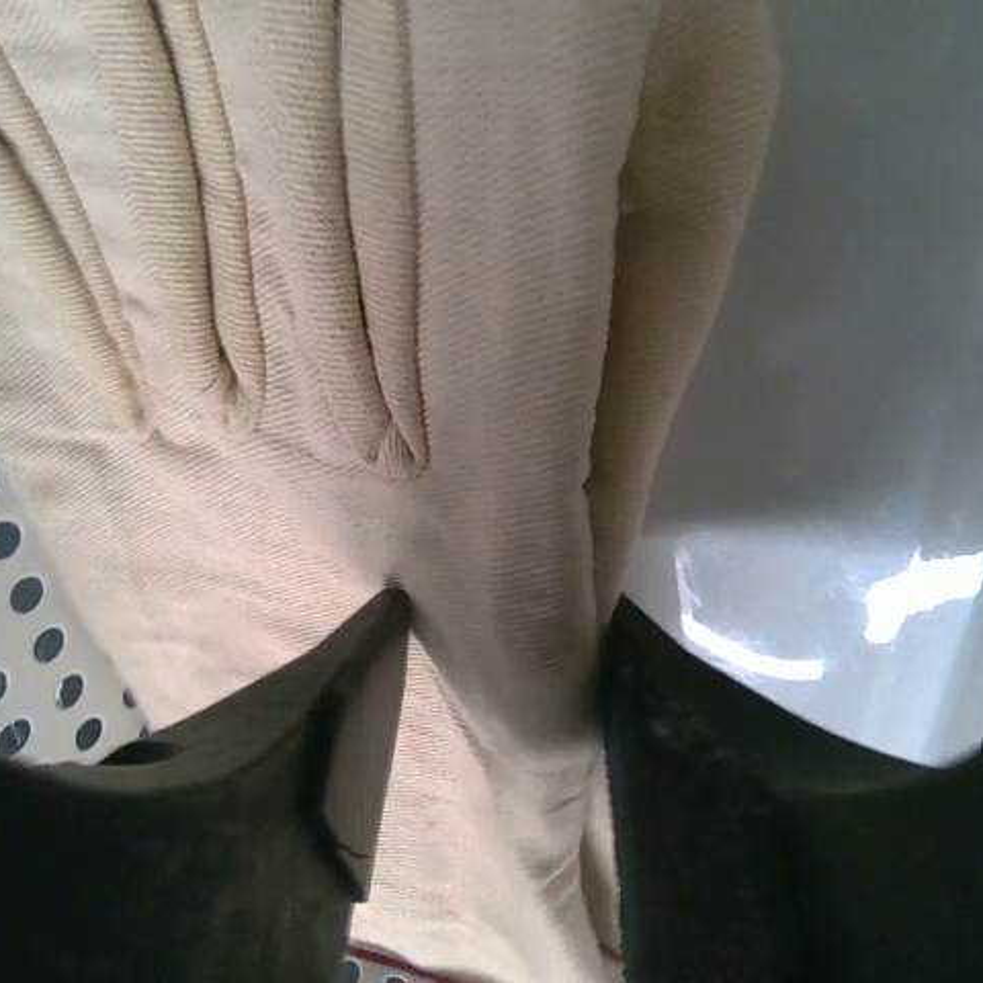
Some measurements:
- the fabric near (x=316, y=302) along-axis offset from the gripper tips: 7 mm.
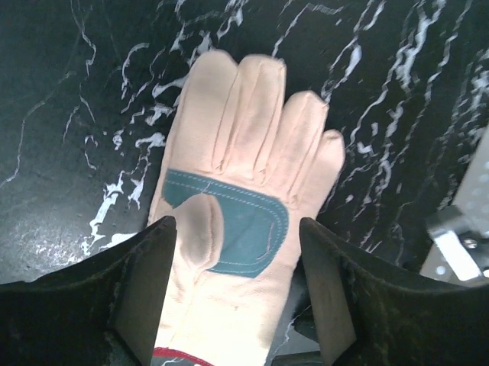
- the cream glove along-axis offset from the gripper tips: 74 mm.
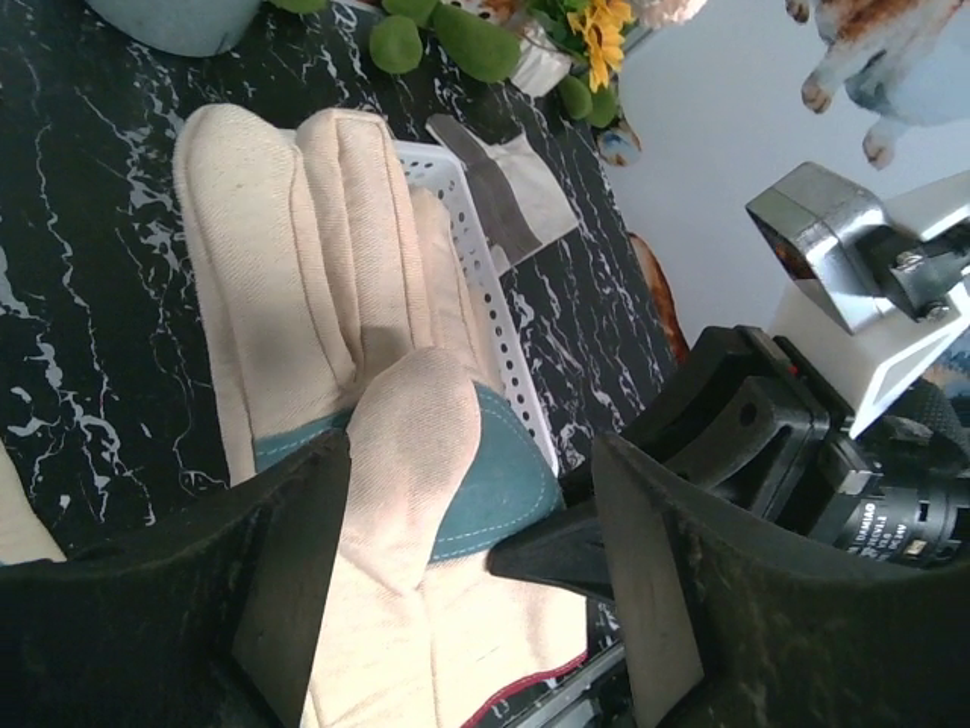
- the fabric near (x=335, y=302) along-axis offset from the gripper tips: 56 mm.
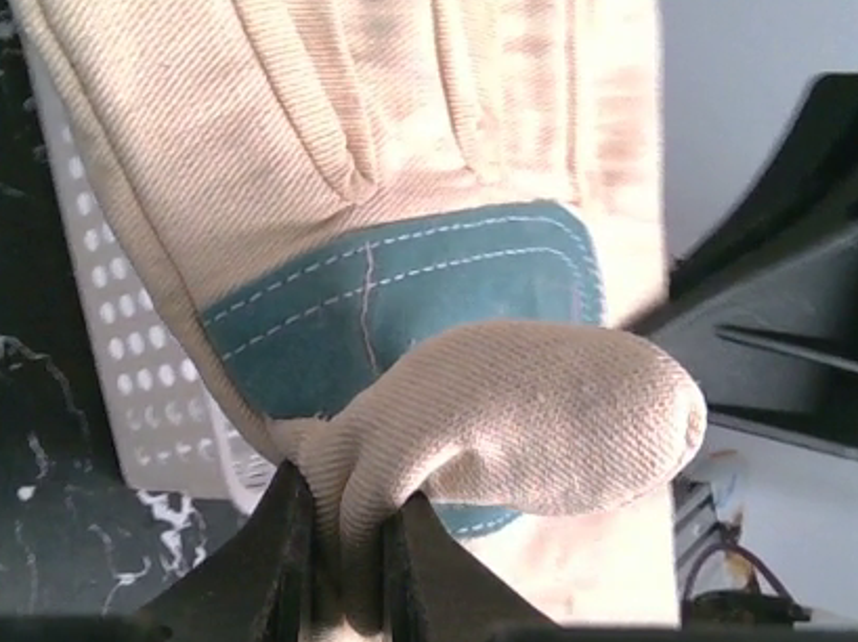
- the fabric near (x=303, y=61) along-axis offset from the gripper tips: 41 mm.
